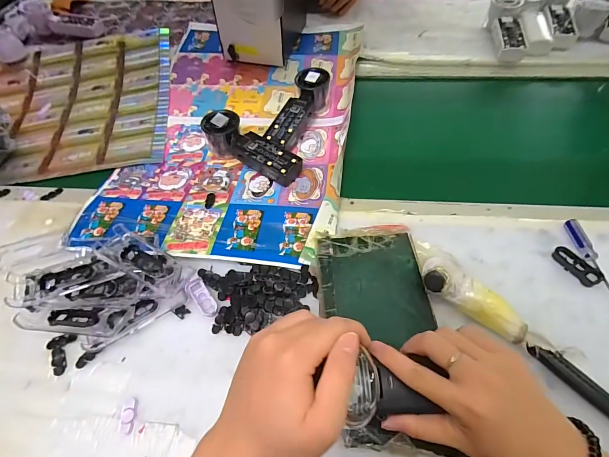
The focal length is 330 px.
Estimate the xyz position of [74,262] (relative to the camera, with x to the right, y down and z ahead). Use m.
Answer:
(-0.268, 0.039, 0.389)

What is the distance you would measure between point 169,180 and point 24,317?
246 mm

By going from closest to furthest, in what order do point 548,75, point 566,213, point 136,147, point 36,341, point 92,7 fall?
point 36,341
point 566,213
point 136,147
point 548,75
point 92,7

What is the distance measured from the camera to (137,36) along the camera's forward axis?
73.9cm

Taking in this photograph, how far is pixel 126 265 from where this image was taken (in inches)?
14.55

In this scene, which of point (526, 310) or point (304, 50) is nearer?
point (526, 310)

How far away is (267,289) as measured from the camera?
1.207 ft

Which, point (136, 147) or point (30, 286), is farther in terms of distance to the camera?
point (136, 147)

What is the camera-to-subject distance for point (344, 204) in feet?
1.50

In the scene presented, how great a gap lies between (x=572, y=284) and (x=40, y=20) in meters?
1.13

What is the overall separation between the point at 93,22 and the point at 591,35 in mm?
1062

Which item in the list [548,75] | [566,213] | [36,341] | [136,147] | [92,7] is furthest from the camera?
[92,7]

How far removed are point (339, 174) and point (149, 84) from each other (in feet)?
1.52

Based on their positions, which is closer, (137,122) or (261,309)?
(261,309)

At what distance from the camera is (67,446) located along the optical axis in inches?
11.78

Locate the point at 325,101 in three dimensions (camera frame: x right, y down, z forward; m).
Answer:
(0.037, -0.228, 0.599)

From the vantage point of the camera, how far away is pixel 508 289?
37.7cm

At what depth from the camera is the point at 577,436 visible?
22.5 centimetres

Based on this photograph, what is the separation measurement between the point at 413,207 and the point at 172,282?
0.32 meters

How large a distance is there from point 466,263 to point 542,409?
0.621ft

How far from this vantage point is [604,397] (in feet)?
0.95

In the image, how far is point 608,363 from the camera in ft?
1.04

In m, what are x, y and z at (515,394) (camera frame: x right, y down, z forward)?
(0.143, 0.112, 0.227)
